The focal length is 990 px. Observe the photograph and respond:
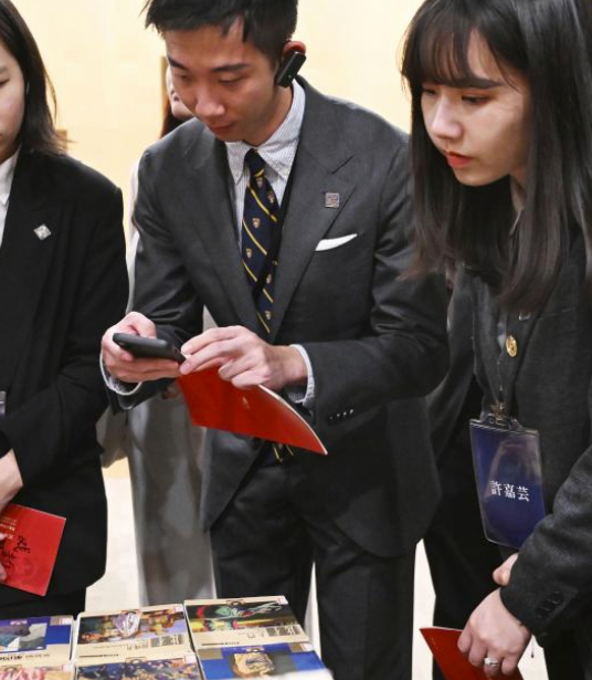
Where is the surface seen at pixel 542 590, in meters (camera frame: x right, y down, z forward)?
(0.30, 0.31, 1.23)

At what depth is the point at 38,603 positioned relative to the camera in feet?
5.79

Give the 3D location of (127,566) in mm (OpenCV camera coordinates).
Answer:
(-641, 861, 3760)

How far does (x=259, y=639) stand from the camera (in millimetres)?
1245

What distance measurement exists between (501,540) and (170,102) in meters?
1.59

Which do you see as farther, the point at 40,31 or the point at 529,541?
the point at 40,31

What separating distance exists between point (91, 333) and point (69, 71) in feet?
11.7

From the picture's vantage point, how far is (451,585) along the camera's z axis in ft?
7.21

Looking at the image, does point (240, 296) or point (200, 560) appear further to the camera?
point (200, 560)

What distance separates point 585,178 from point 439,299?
595 millimetres

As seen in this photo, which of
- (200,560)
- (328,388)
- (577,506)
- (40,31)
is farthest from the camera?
(40,31)

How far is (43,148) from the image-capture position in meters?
1.81

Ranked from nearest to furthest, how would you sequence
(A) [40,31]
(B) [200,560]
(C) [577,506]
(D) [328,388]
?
(C) [577,506]
(D) [328,388]
(B) [200,560]
(A) [40,31]

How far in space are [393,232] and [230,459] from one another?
0.51 m

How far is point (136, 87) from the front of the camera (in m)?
5.14

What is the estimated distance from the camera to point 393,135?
1.74 meters

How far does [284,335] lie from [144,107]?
3.73 meters

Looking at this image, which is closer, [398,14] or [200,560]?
[200,560]

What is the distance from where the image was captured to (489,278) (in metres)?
1.37

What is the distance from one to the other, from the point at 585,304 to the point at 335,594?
33.2 inches

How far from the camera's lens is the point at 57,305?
70.1 inches

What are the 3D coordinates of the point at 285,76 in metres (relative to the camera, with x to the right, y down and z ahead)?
(-0.02, -0.45, 1.68)

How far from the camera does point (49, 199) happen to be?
1785 millimetres
